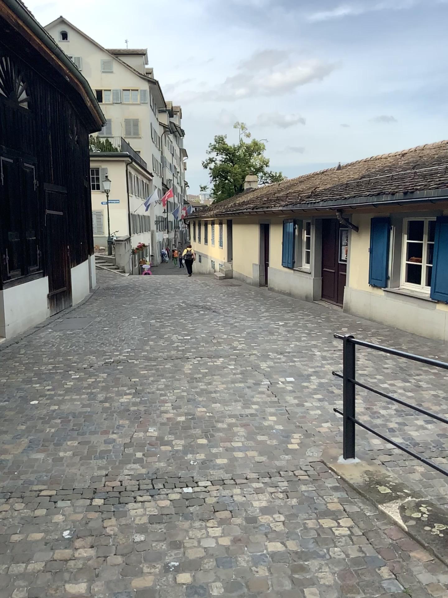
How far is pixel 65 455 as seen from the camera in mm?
3914

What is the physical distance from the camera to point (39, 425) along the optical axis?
4512 mm

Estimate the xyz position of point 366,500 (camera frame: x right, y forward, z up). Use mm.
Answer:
(938, 3250, -1357)

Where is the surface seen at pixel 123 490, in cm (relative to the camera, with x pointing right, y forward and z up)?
(-68, 338, -135)

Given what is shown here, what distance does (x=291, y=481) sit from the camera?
3.55 m

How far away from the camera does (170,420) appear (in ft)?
15.3

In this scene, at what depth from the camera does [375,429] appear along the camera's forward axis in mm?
4559

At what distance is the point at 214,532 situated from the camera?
2.86 meters

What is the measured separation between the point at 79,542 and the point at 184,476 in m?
0.99

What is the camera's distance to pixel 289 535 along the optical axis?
2.84 m

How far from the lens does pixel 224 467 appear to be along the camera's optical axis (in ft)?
12.4

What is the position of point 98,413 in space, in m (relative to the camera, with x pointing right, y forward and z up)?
(-1.21, 4.79, -1.17)

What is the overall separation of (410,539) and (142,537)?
151cm

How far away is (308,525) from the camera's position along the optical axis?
2.94m
